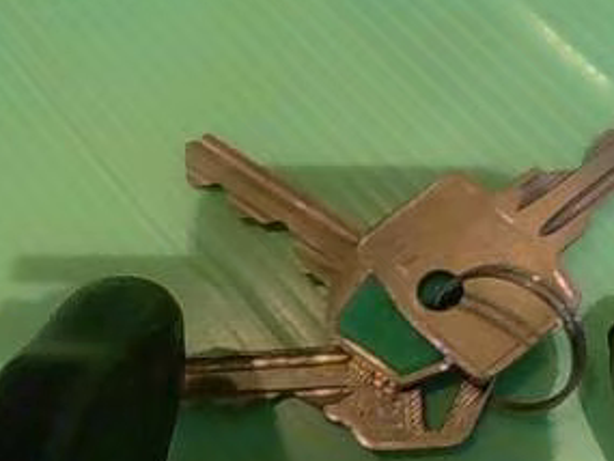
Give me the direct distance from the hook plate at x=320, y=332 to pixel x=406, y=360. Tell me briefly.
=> No hook plate in view, so I can't say.
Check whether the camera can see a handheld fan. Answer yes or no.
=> No
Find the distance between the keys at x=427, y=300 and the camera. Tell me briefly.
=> 10.9 cm from the camera.
